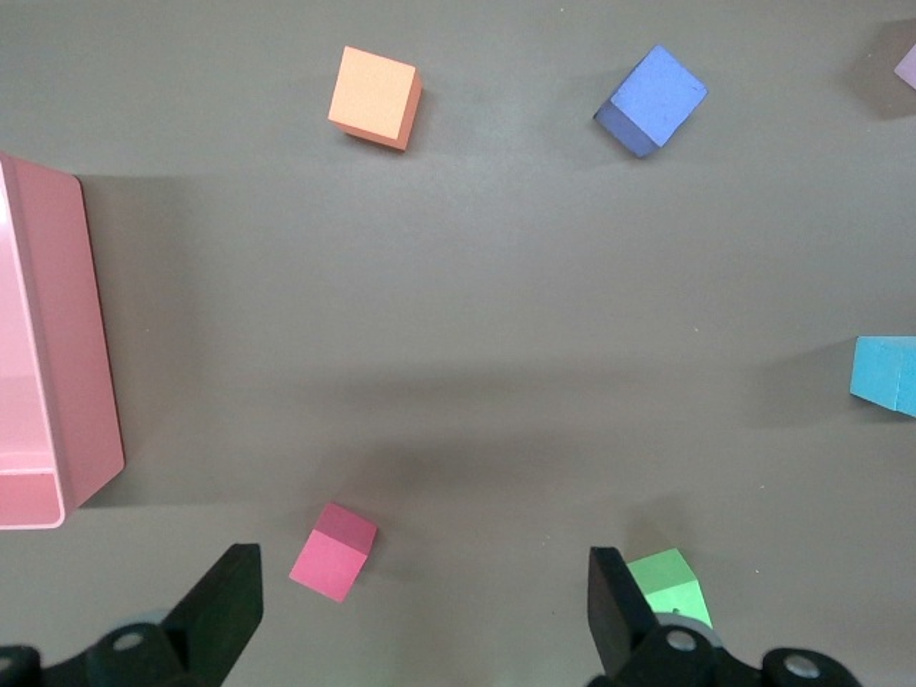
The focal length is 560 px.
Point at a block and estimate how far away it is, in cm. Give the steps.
Pixel: (660, 93)
Edge pixels: (624, 79), (678, 126)
Size in the image = sqrt((678 - 624)^2 + (126 - 79)^2) = 72 px
Actual size: about 5.9 cm
Distance from the camera = focal length * actual size / size in the image = 560 * 5.9 / 72 = 45.9 cm
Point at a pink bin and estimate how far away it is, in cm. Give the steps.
Pixel: (62, 451)
Edge pixels: (62, 173), (62, 521)
Size in the image = 521 - 173 = 348 px
Actual size: about 31.2 cm
Distance from the camera = focal length * actual size / size in the image = 560 * 31.2 / 348 = 50.2 cm
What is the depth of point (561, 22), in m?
0.499
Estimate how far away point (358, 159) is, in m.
0.523
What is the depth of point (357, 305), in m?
0.549
